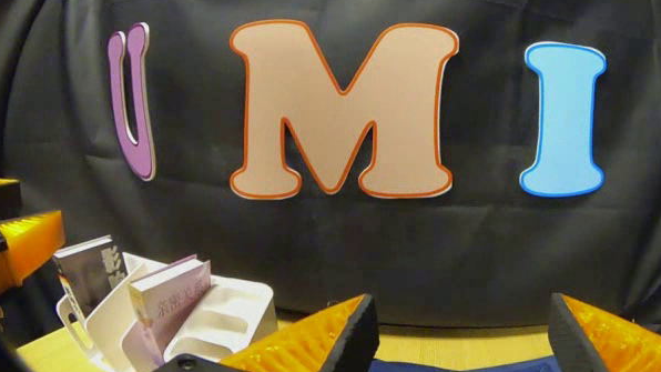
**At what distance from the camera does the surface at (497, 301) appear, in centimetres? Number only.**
52.3

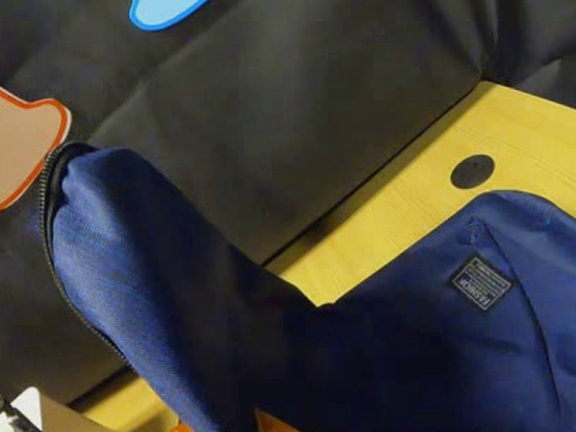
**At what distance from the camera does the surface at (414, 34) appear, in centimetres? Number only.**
42.8

